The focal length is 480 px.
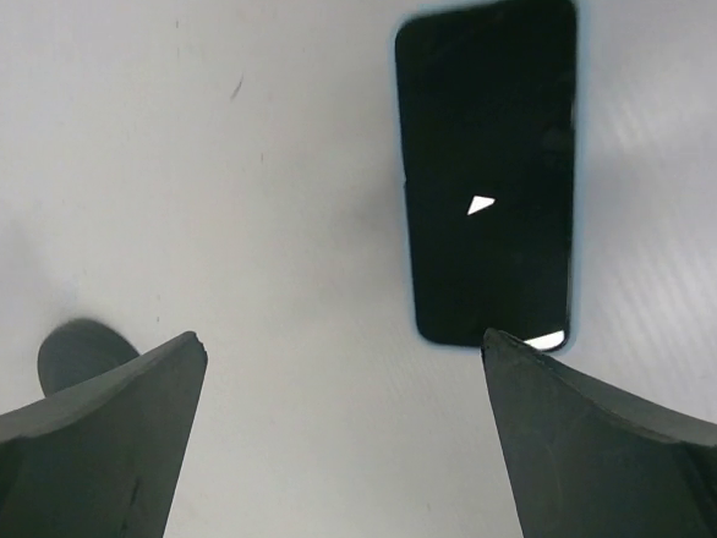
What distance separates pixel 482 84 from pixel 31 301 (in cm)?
35.8

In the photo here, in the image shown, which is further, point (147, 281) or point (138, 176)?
point (147, 281)

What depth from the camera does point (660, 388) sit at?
0.680ft

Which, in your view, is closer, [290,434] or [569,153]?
[569,153]

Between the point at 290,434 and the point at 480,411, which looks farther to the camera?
the point at 290,434

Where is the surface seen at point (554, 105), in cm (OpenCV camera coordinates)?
(7.6, -6.4, 18.9)

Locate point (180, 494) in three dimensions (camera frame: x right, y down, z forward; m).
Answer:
(-0.139, 0.176, 0.362)

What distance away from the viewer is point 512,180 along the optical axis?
0.661ft

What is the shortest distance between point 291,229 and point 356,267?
0.041 metres

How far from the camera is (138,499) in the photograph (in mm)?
101

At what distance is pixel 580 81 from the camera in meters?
0.186

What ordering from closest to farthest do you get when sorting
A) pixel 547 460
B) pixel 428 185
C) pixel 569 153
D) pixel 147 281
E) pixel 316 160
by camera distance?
pixel 547 460 → pixel 569 153 → pixel 428 185 → pixel 316 160 → pixel 147 281

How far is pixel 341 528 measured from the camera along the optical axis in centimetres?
30.7

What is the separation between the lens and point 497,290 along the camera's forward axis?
8.36 inches

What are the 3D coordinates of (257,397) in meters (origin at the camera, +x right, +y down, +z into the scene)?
(-0.064, 0.082, 0.299)

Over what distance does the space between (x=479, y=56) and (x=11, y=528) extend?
20.2cm

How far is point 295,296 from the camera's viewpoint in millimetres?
265

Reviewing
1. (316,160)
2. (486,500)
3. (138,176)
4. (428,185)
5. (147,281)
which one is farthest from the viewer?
(147,281)

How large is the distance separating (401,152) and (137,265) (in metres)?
0.191

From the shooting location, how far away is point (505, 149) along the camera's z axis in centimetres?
19.9

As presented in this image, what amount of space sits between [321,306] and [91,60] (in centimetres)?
19.2

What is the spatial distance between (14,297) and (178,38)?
0.848 feet

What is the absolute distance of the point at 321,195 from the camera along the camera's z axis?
0.790 ft
